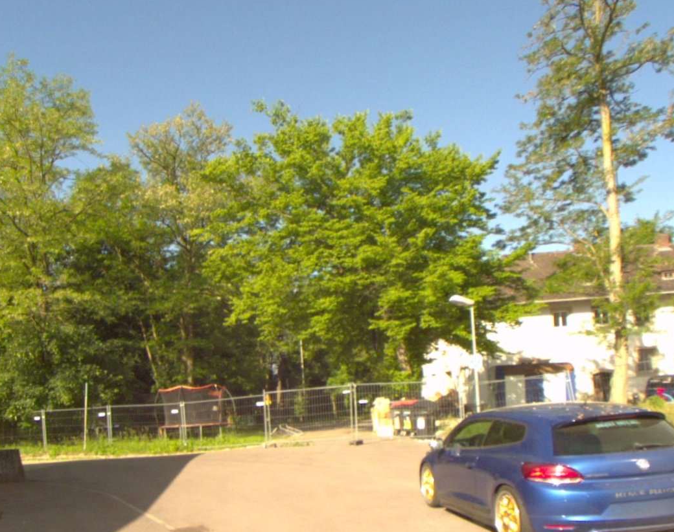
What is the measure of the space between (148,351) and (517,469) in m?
38.2

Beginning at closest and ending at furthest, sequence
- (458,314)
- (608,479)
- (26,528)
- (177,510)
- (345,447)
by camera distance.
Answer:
(608,479) < (26,528) < (177,510) < (345,447) < (458,314)

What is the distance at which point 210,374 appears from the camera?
34830 millimetres

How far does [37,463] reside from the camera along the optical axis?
20063mm

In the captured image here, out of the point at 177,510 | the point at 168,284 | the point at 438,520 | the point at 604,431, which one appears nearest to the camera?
the point at 604,431

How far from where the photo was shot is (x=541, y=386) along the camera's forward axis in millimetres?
30686

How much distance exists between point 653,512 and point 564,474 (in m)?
0.86

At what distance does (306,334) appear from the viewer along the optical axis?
88.3 ft

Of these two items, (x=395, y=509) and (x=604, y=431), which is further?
(x=395, y=509)

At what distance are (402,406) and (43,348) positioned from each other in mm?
15196

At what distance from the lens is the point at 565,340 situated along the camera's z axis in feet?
141

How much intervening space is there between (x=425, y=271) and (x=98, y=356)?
14.7m

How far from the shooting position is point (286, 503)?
8937mm

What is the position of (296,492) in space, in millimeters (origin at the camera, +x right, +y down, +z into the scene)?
(-676, 3951, 9876)

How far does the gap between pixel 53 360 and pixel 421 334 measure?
18.6 m

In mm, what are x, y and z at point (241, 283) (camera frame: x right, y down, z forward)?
(-4505, 833, 27868)

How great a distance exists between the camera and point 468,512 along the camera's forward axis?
6554mm

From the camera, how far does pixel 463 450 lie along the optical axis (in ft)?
24.1

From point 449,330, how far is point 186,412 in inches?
489

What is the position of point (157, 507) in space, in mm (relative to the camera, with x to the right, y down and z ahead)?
(-3200, 4269, 9685)

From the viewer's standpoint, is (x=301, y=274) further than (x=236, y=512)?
Yes

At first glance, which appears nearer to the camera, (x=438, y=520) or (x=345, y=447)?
(x=438, y=520)

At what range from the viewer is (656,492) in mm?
4939
